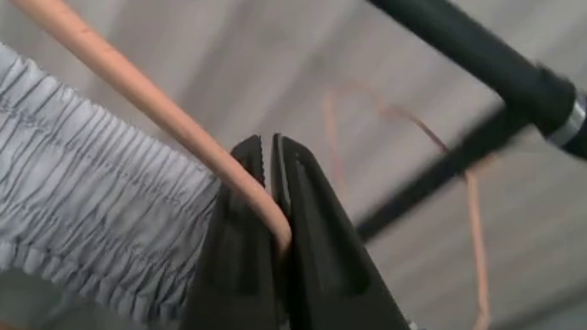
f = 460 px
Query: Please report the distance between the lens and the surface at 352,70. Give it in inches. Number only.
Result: 40.0
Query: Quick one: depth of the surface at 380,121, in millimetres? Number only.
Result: 1100
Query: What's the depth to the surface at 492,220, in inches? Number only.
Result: 49.8
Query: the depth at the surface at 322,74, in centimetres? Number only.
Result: 101.9
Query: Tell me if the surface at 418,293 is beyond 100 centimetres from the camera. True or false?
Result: True
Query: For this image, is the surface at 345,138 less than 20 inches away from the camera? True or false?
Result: False
